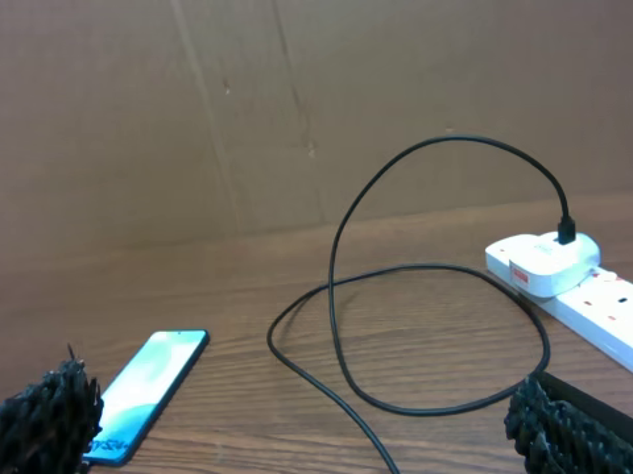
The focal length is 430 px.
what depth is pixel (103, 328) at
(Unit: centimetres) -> 54.0
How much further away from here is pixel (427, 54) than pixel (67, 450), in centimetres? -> 44.4
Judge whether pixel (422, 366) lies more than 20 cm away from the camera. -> Yes.
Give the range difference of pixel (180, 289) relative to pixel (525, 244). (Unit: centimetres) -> 19.2
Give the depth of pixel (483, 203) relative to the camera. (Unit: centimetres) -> 59.6
